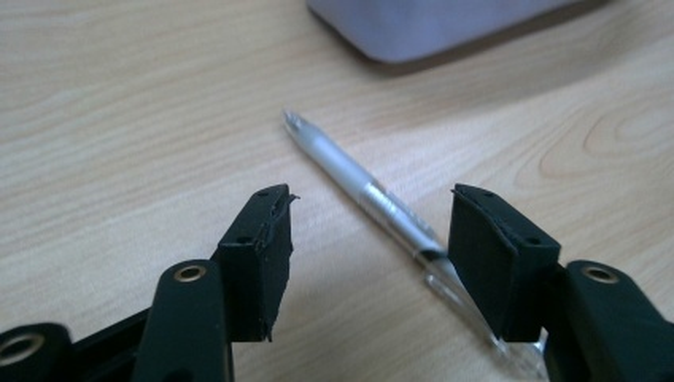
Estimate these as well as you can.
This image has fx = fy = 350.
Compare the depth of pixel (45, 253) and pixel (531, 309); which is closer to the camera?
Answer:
pixel (531, 309)
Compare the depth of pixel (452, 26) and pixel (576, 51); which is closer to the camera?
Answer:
pixel (452, 26)
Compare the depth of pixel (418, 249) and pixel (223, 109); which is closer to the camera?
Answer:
pixel (418, 249)
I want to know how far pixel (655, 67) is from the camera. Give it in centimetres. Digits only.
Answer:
19.8
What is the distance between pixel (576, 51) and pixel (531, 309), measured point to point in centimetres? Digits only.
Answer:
19.6
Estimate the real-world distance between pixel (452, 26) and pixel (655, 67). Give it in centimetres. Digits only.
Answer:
13.9
